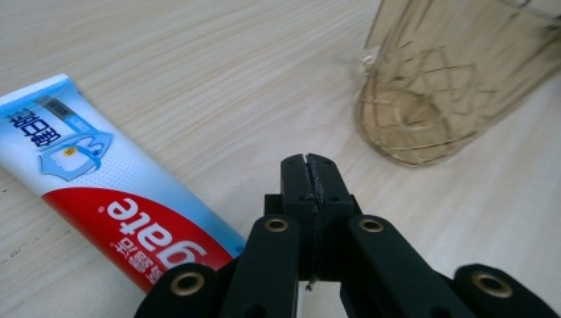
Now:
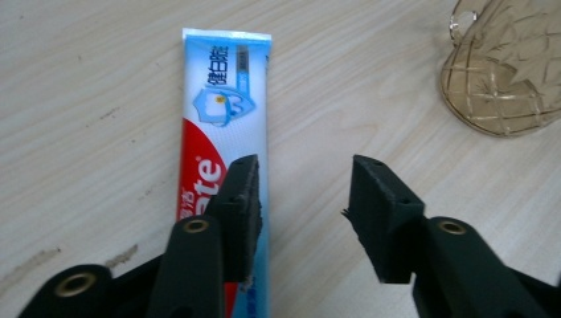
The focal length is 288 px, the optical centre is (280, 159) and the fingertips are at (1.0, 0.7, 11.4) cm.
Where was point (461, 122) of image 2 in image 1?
[377, 153]
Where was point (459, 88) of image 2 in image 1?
[371, 120]
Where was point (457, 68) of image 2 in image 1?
[368, 100]
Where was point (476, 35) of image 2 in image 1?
[379, 69]
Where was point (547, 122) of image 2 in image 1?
[453, 151]
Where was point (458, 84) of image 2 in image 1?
[370, 116]
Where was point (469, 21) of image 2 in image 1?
[376, 55]
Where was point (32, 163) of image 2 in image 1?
out of view
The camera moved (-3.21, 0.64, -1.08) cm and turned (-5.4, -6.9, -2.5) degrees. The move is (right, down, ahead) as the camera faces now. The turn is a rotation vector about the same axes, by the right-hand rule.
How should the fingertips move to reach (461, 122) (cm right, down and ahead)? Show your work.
Same point in image 1: (377, 153)
Lens distortion: small
Corrected for the turn = (377, 153) rotated by (5.4, 6.9, 2.5) degrees = (419, 130)
Shift in x = 419 − 461 = -42 px
Pixels from centre = 419 − 280 = 139 px
Depth = (focal length × move right − pixels from centre × move ahead) / shift = (288 × (-3.21) − 139 × (-1.08)) / (-42) = (-924.48 − (-150.12)) / (-42) = -774.36 / (-42) = 18.4 cm
Right of the camera = (x − centre x) × depth / focal length = (461 − 280) × 18.4 / 288 = 11.6 cm
Down from the camera = (y − centre y) × depth / focal length = (122 − 159) × 18.4 / 288 = -2.4 cm
Offset = (right, down, depth) − fingertips = (11.6, -2.4, 18.4) − (1.0, 0.7, 11.4) = (10.6, -3.1, 7.0) cm
Would the fingertips close on that exact spot? no
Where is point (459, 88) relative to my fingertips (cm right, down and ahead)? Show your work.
Same point in image 1: (371, 120)
Lens distortion: small
Corrected for the turn = (371, 120) rotated by (5.4, 6.9, 2.5) degrees = (415, 94)
Shift in x = 415 − 459 = -44 px
Pixels from centre = 415 − 280 = 135 px
Depth = (focal length × move right − pixels from centre × move ahead) / shift = (288 × (-3.21) − 135 × (-1.08)) / (-44) = (-924.48 − (-145.8)) / (-44) = -778.68 / (-44) = 17.7 cm
Right of the camera = (x − centre x) × depth / focal length = (459 − 280) × 17.7 / 288 = 11.0 cm
Down from the camera = (y − centre y) × depth / focal length = (88 − 159) × 17.7 / 288 = -4.4 cm
Offset = (right, down, depth) − fingertips = (11.0, -4.4, 17.7) − (1.0, 0.7, 11.4) = (10.0, -5.1, 6.3) cm
Would the fingertips close on that exact spot? no
